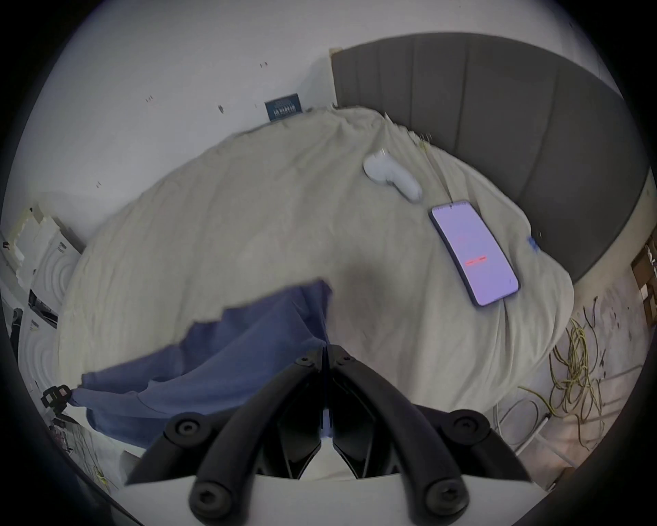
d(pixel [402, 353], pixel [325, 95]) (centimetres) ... 116.6
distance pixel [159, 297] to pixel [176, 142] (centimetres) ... 97.9
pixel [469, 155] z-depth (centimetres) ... 25.9
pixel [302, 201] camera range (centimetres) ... 31.4
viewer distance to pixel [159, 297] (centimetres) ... 25.9
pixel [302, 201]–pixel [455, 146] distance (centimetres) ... 31.5
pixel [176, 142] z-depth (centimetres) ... 69.6
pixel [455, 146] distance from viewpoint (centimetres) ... 27.9
